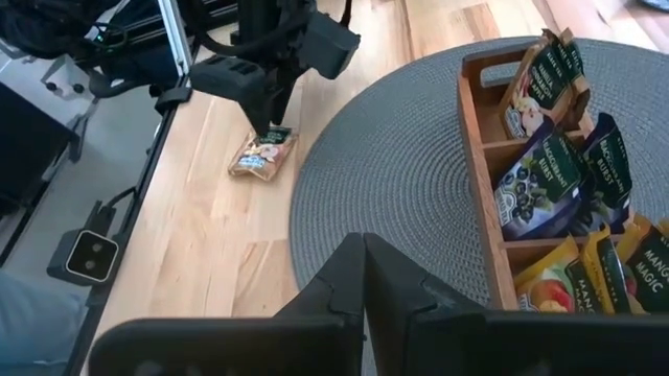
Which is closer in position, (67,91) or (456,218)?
(456,218)

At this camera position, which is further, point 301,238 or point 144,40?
point 144,40

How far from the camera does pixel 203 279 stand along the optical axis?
1.043 ft

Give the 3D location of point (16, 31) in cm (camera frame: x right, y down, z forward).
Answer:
(-84.2, -42.4, 90.0)

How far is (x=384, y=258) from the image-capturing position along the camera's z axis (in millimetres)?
85

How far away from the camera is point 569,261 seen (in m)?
0.179

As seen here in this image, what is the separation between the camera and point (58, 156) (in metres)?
2.033

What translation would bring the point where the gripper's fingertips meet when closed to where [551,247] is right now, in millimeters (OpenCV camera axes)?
(117, 14, 86)

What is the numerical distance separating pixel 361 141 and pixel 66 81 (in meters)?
3.106

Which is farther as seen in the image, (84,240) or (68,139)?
(68,139)

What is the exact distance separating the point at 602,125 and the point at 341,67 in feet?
0.654

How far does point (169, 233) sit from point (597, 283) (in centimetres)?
36.1

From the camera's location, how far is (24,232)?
1809 millimetres

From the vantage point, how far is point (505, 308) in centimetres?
18.9

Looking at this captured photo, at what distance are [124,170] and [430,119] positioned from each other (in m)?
1.914

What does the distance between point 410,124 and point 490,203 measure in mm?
139

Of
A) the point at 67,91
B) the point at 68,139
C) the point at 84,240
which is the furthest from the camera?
the point at 67,91

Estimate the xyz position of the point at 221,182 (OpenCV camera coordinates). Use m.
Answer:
(-0.123, -0.009, 0.378)

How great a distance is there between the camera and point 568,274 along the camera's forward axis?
0.179m

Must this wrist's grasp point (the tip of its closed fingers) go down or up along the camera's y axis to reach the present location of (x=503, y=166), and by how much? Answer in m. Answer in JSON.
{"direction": "up", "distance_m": 0.036}

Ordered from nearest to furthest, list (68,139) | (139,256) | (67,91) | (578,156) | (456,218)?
1. (578,156)
2. (456,218)
3. (139,256)
4. (68,139)
5. (67,91)

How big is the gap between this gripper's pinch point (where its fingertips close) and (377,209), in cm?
19.2

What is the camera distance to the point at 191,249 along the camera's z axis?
1.120ft

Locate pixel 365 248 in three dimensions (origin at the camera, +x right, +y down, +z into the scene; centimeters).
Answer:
(0.9, 1.6, 9.2)

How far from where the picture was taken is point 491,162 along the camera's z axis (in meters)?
0.247

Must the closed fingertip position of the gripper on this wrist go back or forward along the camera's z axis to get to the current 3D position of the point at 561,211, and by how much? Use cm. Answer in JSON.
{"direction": "forward", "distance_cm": 8.3}

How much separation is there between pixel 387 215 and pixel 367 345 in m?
0.105
